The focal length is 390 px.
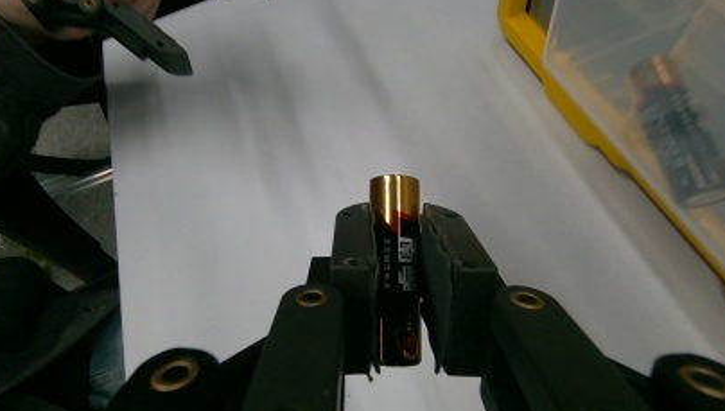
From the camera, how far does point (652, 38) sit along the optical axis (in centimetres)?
18.8

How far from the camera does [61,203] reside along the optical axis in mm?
1111

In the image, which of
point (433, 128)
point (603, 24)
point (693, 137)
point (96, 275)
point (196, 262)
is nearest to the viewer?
point (693, 137)

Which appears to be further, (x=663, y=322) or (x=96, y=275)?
(x=96, y=275)

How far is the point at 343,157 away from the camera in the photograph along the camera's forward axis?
0.297 metres

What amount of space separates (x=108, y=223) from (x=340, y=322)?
1226mm

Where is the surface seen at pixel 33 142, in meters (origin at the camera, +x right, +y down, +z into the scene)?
(-0.266, -0.051, 0.309)

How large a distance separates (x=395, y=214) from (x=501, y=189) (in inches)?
7.47

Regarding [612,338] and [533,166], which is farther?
[533,166]

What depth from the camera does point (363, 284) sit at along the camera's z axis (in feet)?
0.232

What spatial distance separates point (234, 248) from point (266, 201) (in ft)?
0.135

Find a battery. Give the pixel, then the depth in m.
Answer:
[395,261], 0.091 m

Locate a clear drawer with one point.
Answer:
[650, 117]

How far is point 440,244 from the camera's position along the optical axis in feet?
0.262

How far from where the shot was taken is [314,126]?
0.316 m

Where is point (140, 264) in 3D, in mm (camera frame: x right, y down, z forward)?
(-161, 43, 279)

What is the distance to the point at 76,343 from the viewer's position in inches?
12.98

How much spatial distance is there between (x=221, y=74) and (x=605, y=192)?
1.077 ft

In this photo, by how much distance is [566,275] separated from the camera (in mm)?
230
